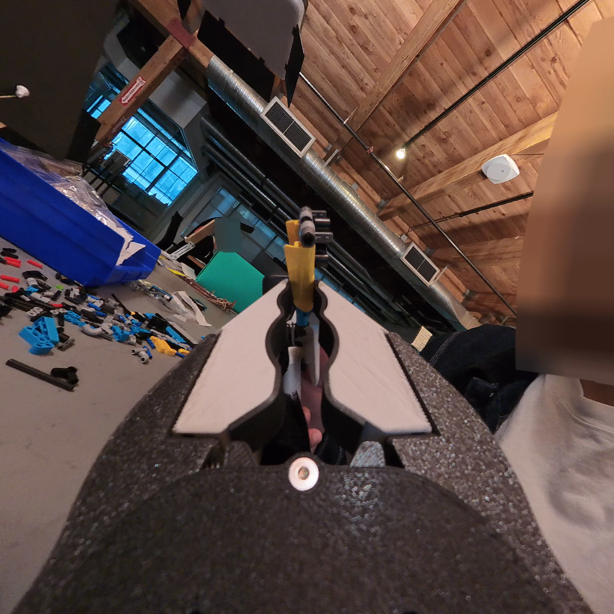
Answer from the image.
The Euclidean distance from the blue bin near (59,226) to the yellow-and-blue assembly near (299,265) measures 45.2 centimetres.
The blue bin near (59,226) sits 38.0 centimetres from the camera.
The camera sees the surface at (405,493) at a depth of 4.9 centimetres.
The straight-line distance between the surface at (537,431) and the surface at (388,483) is 33.9 centimetres.
